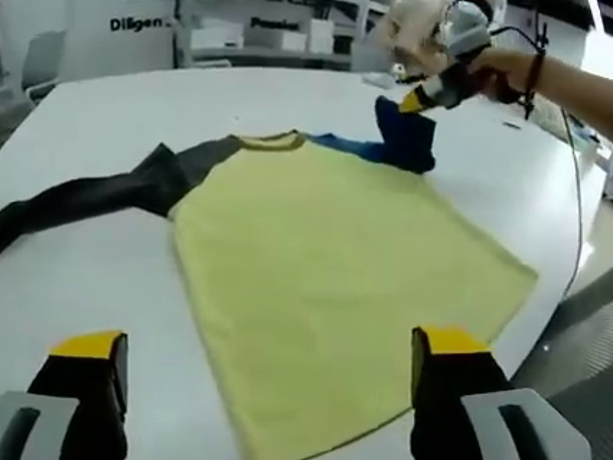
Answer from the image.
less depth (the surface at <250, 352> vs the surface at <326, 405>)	the surface at <326, 405>
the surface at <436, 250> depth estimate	315 mm
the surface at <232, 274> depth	260 mm
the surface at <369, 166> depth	458 mm
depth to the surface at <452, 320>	242 mm
